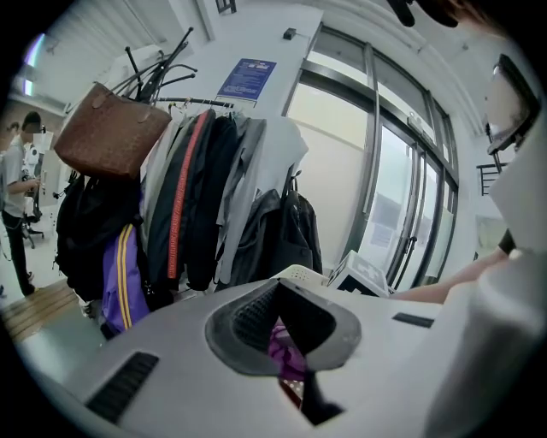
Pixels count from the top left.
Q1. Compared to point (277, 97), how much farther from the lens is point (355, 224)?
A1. ~41.8 cm.

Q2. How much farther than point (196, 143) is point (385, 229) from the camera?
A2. ~79.6 cm.

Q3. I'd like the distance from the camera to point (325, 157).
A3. ~106.9 cm.

